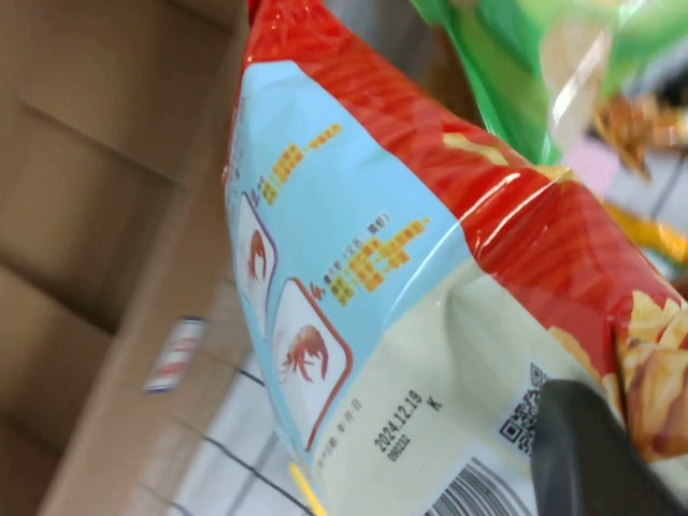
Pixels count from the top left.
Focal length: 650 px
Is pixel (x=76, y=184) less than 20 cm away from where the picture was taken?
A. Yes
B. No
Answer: B
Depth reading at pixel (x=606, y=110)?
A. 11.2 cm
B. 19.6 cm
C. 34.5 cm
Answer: C
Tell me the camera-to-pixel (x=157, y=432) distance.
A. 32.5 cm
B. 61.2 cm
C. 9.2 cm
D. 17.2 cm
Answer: A
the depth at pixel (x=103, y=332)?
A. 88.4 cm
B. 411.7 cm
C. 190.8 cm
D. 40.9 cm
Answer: D
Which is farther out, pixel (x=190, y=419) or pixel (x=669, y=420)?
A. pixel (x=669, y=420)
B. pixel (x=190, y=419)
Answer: B
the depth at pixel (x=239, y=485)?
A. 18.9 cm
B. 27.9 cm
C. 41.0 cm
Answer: C
